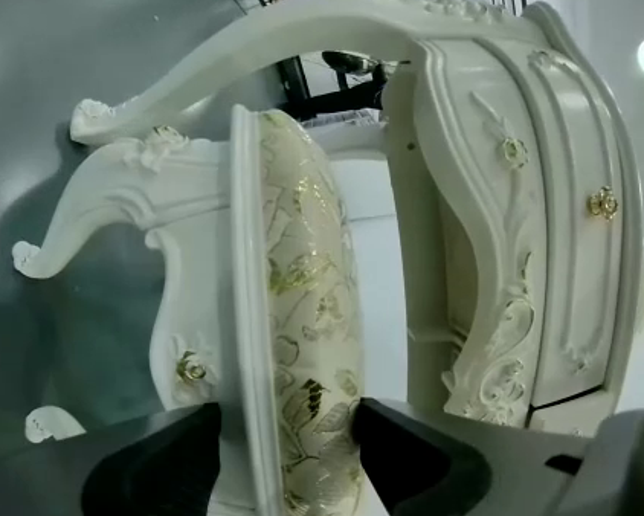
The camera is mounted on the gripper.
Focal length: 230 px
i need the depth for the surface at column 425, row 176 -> Roughly 47.5 cm from the viewpoint.
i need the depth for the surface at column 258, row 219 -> Roughly 8.2 cm from the viewpoint.
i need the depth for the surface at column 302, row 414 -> Roughly 6.8 cm from the viewpoint.
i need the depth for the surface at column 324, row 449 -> Roughly 6.7 cm from the viewpoint.
